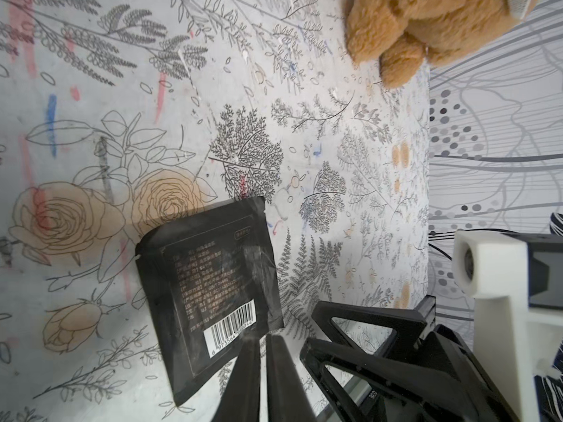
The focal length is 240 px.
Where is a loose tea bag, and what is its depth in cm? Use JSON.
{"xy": [210, 278], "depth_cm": 12.9}
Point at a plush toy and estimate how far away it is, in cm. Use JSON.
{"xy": [393, 32], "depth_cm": 21.7}
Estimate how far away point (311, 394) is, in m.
0.209
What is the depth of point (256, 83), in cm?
15.7
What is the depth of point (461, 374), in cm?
13.2
